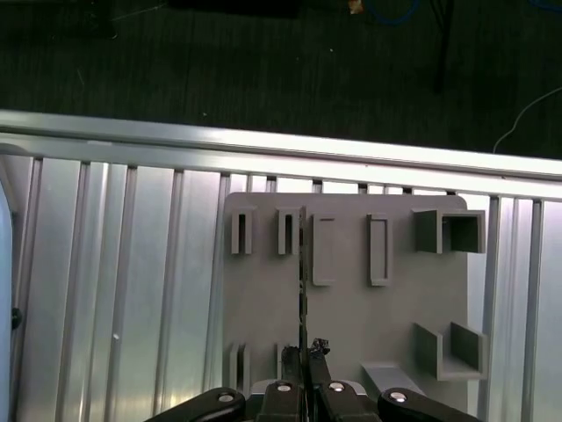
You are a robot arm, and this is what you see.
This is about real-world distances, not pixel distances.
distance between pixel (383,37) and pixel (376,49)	50 mm
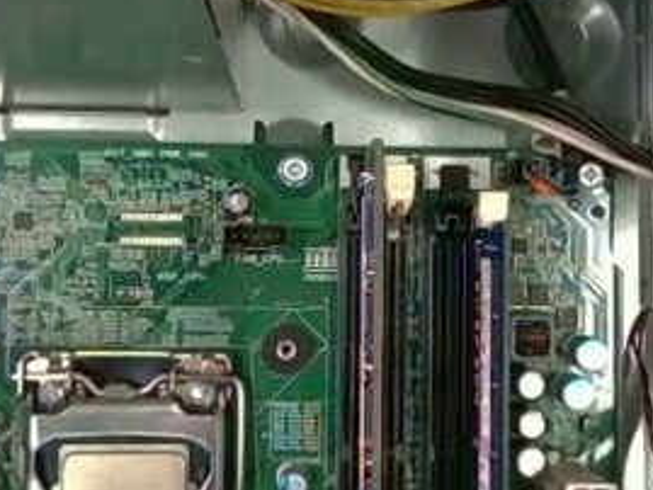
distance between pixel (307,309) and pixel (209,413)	34 mm
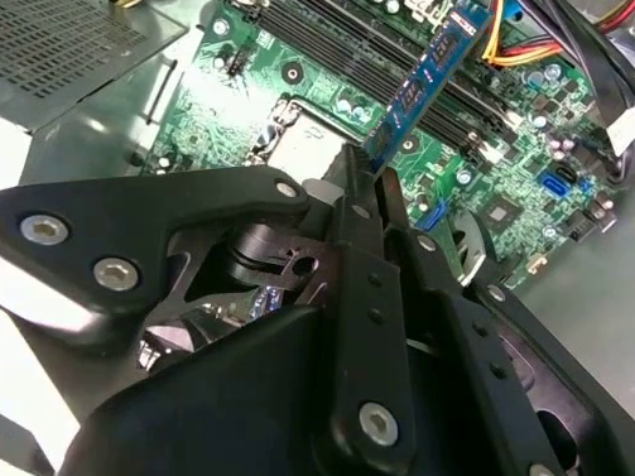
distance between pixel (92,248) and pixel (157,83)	223 mm
